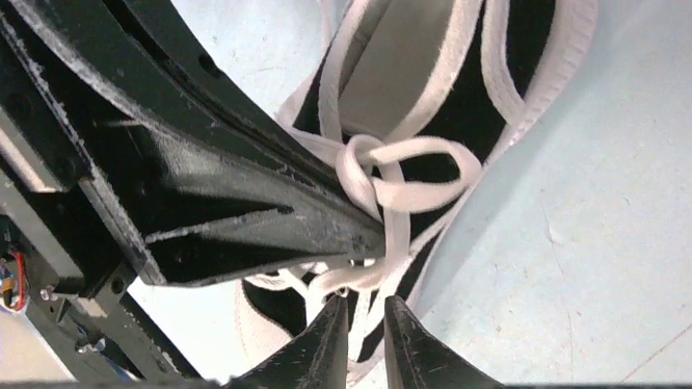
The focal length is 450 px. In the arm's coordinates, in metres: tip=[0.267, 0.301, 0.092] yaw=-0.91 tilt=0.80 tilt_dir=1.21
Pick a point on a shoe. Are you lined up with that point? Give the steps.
Shoe: pixel (444, 73)
Spot straight below the gripper: (446, 251)
Offset right in the picture ≈ 0.024 m
Offset up in the picture ≈ 0.071 m
Picture right, in the arm's axes = (cos(yaw), sin(yaw)) = (cos(-0.91), sin(-0.91)) = (0.614, -0.790)
Picture up, in the arm's axes = (-sin(yaw), cos(yaw)) = (0.790, 0.614)
Move = offset right · picture right + offset up · picture up = 0.024 · (0.614, -0.790) + 0.071 · (0.790, 0.614) = (0.071, 0.025) m
Goal = tip + move = (0.267, 0.301) + (0.071, 0.025) = (0.338, 0.326) m
Distance to move = √(0.071² + 0.025²) = 0.075 m
Lined up (within 0.02 m)? 0.075 ≥ 0.02, so no
